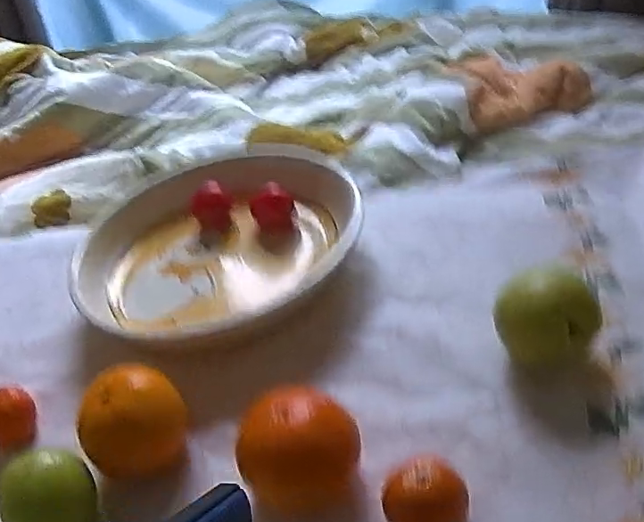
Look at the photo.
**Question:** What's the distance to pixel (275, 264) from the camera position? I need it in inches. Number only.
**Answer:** 17

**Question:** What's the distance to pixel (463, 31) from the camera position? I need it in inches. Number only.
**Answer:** 47

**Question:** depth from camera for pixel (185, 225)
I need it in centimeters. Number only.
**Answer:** 48

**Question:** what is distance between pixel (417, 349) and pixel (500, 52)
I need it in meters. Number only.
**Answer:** 0.88

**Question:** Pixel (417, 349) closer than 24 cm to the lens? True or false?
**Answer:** False.

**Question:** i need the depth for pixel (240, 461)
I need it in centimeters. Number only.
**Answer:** 28

